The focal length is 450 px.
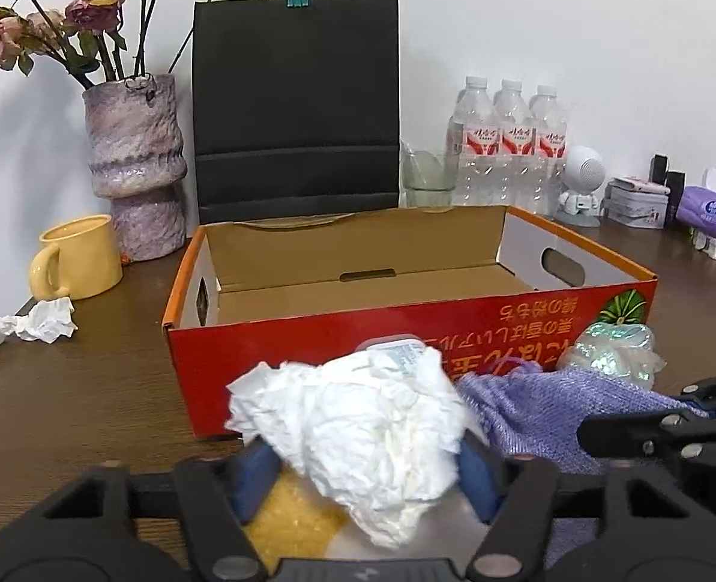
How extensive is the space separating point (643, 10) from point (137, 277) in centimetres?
96.7

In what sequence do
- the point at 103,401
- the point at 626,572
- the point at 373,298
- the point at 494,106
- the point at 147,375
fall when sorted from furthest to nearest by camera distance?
the point at 494,106
the point at 373,298
the point at 147,375
the point at 103,401
the point at 626,572

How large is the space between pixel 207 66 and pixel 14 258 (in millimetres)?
475

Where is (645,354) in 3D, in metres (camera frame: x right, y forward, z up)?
(0.175, 0.230, -0.036)

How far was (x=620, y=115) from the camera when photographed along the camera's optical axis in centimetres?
68.5

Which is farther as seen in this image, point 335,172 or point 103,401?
point 335,172

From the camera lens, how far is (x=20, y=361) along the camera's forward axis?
1.069 ft

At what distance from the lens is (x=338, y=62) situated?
49.4 centimetres

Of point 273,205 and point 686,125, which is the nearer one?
point 273,205

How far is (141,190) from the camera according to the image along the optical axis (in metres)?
0.50

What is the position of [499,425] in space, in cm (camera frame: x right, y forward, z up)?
(7.4, 21.9, -7.0)

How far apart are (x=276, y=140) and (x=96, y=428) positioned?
0.39 meters

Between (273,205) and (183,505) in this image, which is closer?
(183,505)

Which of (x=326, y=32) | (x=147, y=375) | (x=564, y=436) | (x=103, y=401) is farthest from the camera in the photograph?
(x=326, y=32)

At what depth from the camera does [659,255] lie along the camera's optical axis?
0.56m

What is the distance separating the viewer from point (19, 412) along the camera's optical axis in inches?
10.31

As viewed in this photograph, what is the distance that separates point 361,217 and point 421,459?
34.2cm

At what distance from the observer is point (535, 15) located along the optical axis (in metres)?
0.59

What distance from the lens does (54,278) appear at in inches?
16.55

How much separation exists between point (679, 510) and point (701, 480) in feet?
0.16

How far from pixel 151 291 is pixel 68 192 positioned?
0.30 metres

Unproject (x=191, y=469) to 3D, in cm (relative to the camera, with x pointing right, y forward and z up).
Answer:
(-3.8, 9.0, -3.9)

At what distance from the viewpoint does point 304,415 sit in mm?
129
